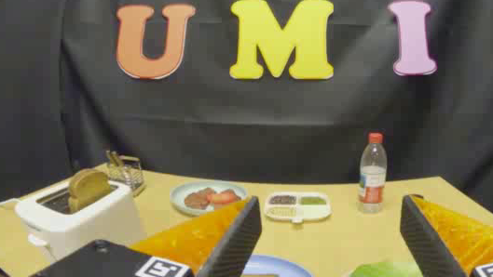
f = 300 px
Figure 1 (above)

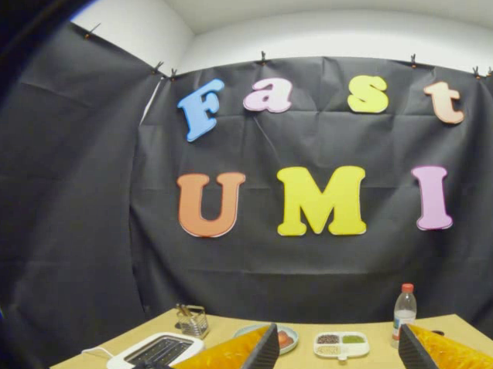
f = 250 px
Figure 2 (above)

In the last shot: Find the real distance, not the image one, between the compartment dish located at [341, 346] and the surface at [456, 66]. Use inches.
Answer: 63.7 inches or so.
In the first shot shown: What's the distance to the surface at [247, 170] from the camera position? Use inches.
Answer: Looks like 41.4 inches.
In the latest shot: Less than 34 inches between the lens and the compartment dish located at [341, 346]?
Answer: yes
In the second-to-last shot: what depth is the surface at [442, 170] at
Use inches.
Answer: It's 36.4 inches away.
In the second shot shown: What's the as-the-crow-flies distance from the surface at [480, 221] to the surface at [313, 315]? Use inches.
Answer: About 33.0 inches, straight-line.
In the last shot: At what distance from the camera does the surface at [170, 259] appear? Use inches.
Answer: Its depth is about 41.4 inches.
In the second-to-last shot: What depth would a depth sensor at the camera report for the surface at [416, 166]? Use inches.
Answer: About 37.8 inches.
